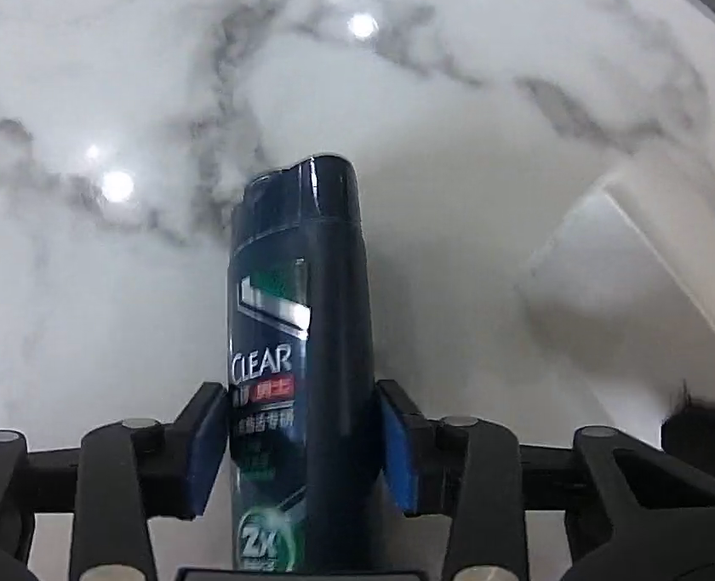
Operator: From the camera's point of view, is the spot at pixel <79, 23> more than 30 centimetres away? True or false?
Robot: False
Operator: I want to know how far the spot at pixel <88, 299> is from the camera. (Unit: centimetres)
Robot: 17 centimetres
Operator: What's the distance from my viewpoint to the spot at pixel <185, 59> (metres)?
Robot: 0.20 metres
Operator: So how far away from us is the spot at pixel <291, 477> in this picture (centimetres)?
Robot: 12 centimetres
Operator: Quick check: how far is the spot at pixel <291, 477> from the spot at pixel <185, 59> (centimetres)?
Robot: 14 centimetres
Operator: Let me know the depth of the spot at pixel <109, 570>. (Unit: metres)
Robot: 0.06 metres
